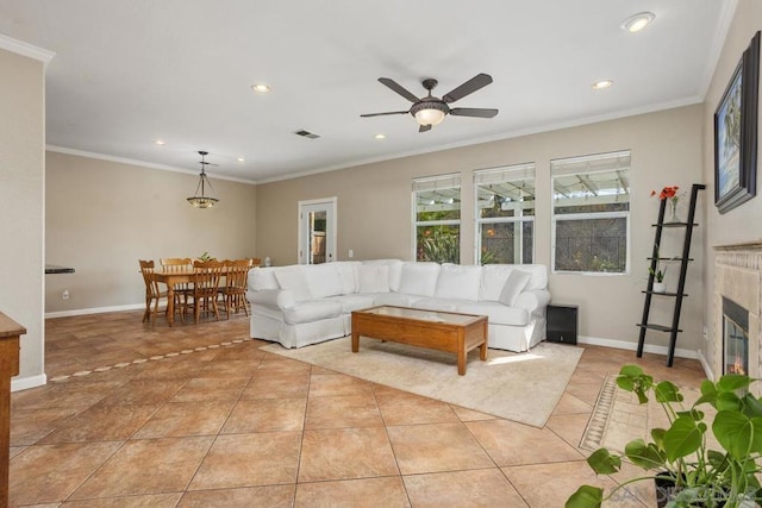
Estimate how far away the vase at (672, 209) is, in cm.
399.0
